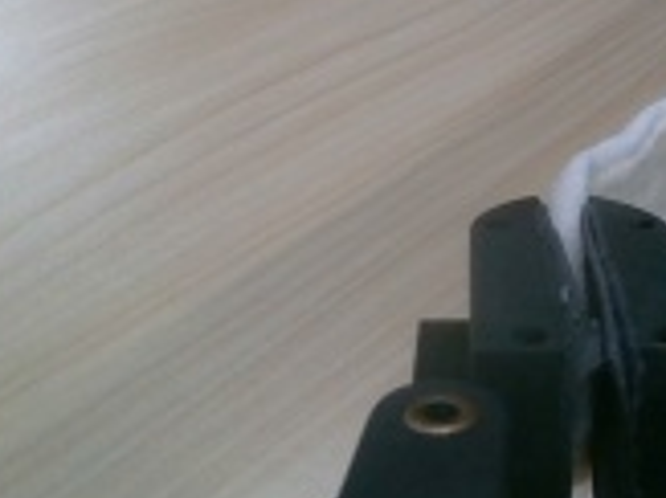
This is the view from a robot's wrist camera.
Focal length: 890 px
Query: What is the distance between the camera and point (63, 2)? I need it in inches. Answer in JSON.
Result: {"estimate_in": 12.6}
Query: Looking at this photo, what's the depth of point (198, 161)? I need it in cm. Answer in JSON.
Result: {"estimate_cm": 27.7}
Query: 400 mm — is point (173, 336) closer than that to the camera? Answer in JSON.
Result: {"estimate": true}
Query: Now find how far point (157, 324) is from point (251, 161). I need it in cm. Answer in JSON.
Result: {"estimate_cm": 6.5}
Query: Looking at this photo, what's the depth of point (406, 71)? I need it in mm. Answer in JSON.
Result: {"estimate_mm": 314}
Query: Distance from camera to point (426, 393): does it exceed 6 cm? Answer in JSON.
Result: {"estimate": true}
